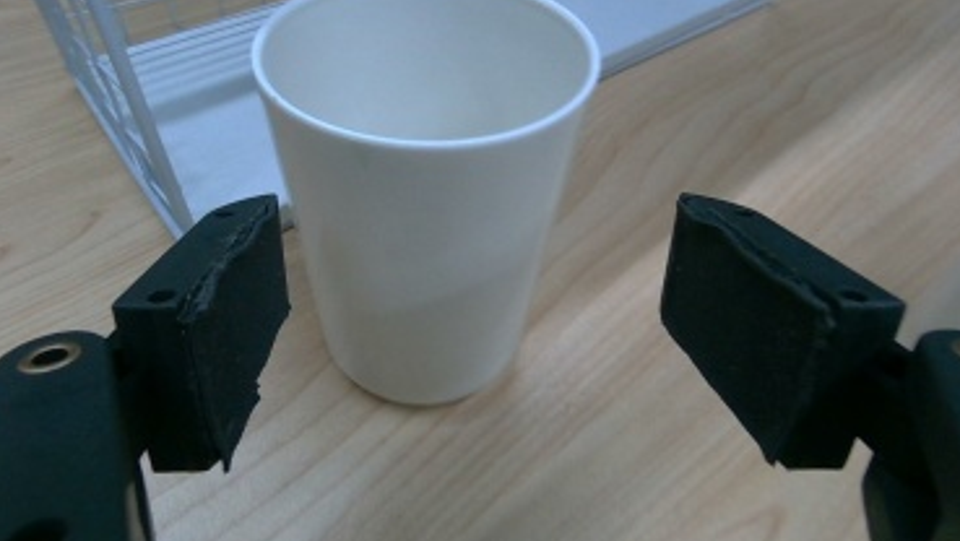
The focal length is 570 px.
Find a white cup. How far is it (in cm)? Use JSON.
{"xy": [427, 71], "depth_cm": 16.1}
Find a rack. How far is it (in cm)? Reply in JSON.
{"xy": [154, 3], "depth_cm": 34.5}
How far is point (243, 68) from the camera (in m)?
0.27
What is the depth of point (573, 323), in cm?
19.4
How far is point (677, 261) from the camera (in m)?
0.10
